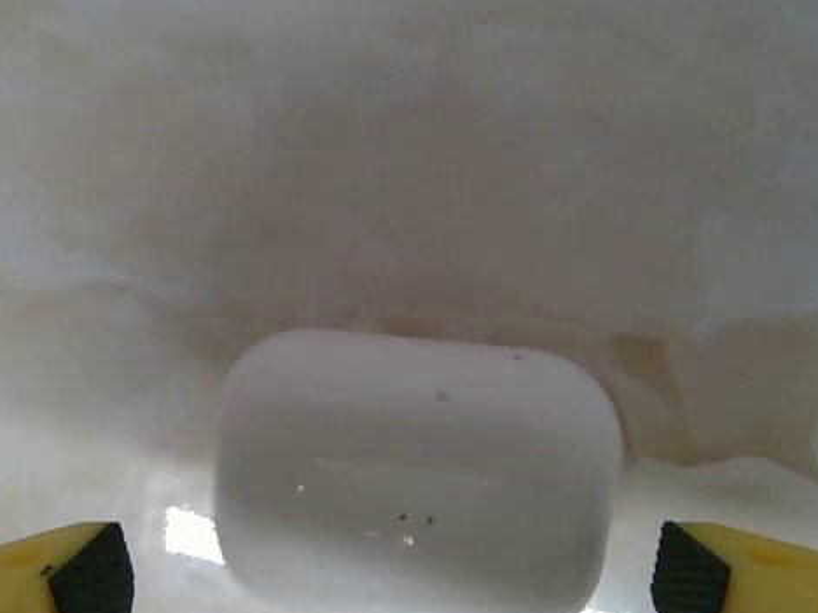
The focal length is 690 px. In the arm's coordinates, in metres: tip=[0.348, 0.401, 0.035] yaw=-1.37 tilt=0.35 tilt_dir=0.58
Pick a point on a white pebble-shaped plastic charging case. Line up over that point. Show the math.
White pebble-shaped plastic charging case: pixel (416, 482)
Where the gripper would land: (397, 547)
Offset right in the image: about 0.003 m
Offset up in the image: about 0.010 m
Image right, in the arm's axes = (cos(yaw), sin(yaw)) = (cos(-1.37), sin(-1.37)) = (0.199, -0.980)
Image up, in the arm's axes = (-sin(yaw), cos(yaw)) = (0.980, 0.199)
Move = offset right * image right + offset up * image up = 0.003 * (0.199, -0.980) + 0.010 * (0.980, 0.199) = (0.010, -0.001) m
Target = tip + move = (0.348, 0.401) + (0.010, -0.001) = (0.358, 0.400) m
Length of the move = sqrt(0.010^2 + (-0.001)^2) = 0.010 m
Lined up before the move (within 0.02 m)? 0.010 < 0.02, so yes
